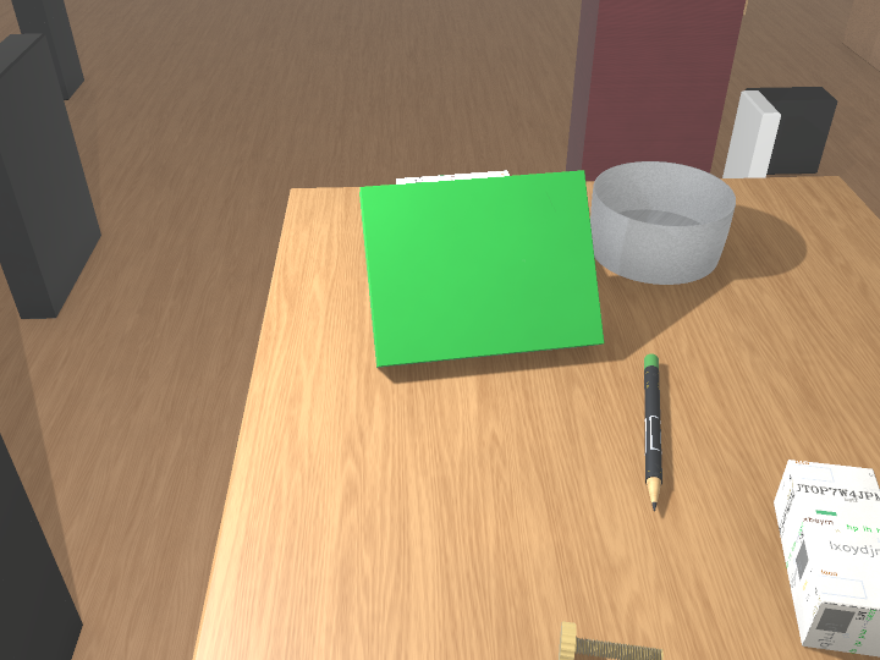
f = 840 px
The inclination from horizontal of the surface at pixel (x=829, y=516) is 0°.
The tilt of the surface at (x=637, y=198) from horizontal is 86°.
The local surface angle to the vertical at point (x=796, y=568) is 0°.
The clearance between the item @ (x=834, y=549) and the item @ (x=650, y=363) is 0.061 m.
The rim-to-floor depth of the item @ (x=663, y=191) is 0.043 m.
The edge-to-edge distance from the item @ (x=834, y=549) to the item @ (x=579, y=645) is 0.070 m.
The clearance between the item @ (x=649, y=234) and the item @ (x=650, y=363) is 0.098 m.
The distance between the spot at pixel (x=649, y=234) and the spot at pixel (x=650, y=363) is 0.114 m.
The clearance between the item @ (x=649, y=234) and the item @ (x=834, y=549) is 0.216 m.
